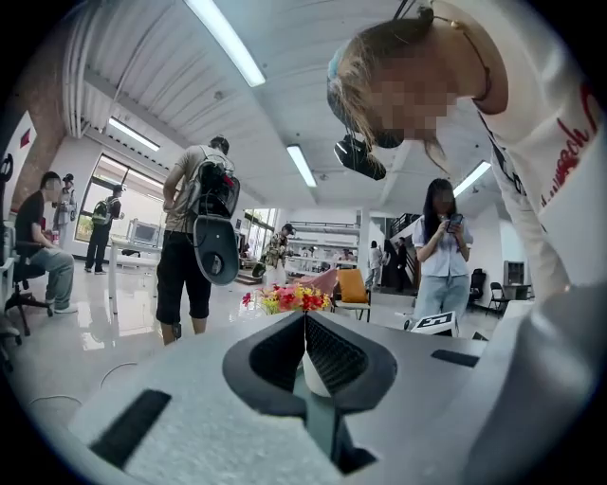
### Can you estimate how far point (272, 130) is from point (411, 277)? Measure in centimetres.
About 661.2 centimetres

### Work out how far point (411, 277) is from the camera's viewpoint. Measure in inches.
About 197.2 inches

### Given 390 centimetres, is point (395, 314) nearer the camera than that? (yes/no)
Yes

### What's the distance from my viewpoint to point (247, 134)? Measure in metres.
About 2.062 metres

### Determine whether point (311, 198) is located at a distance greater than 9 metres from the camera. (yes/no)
No

